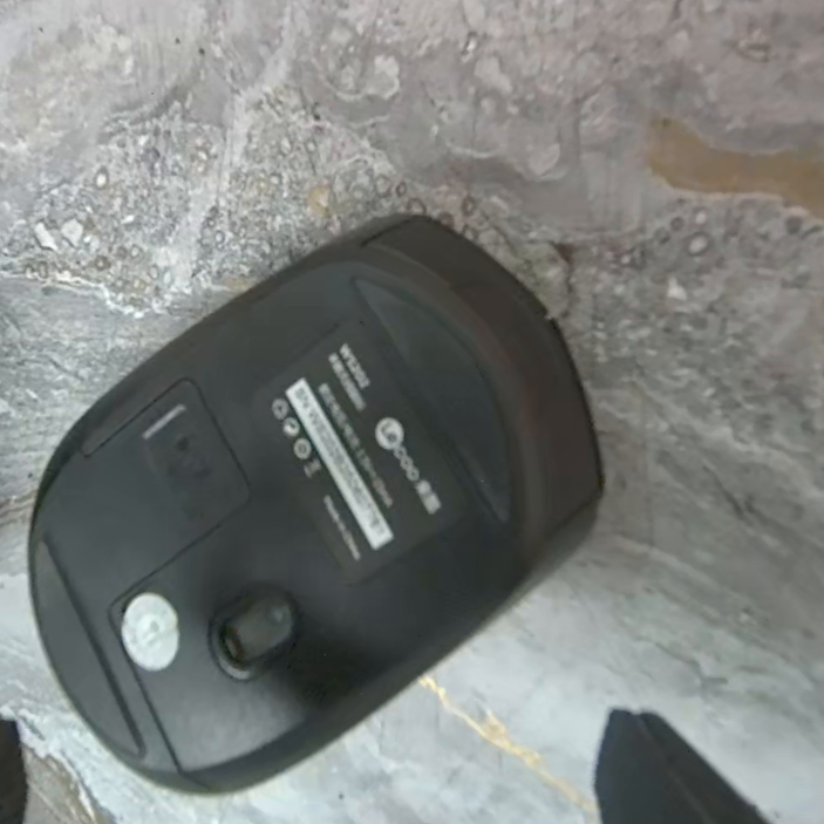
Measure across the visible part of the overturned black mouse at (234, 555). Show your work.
Real size ≈ 9.1 cm
Edges: (60, 686), (552, 317)
Size in pixels = √((552 - 60)² + (686 - 317)²) = 615 px
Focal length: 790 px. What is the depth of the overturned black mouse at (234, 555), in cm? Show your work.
Depth = focal length × real size / size in pixels = 790 × 9.1 / 615 = 11.7 cm
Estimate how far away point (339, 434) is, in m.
0.106
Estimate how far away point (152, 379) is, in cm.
11.8
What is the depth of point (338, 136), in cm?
12.7
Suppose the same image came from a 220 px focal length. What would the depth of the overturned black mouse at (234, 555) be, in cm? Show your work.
Depth = focal length × real size / size in pixels = 220 × 9.1 / 615 = 3.3 cm
